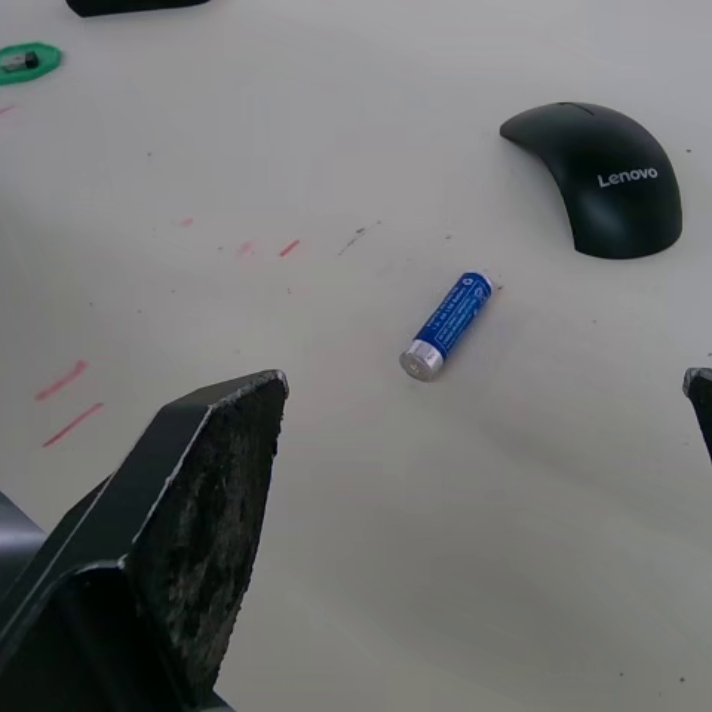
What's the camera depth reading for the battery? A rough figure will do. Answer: I'd estimate 212 mm.
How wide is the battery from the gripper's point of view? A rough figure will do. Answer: The battery: about 14 mm.
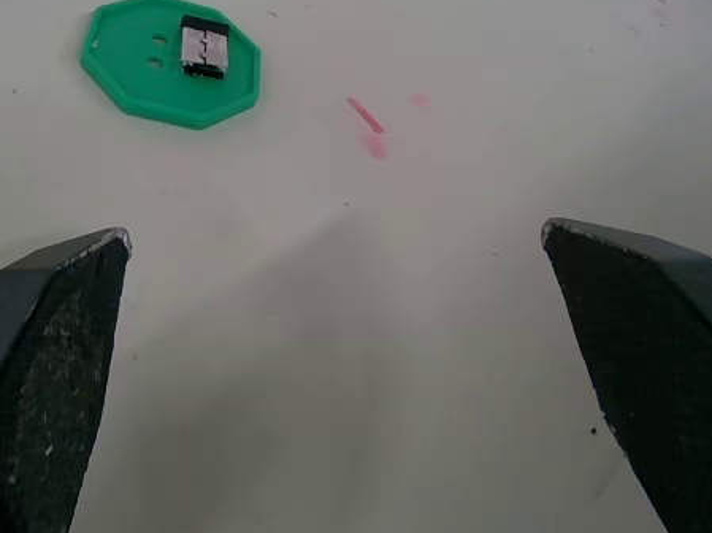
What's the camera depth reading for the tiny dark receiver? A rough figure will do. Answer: I'd estimate 159 mm.
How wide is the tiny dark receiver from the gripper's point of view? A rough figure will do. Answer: The tiny dark receiver: about 12 mm.
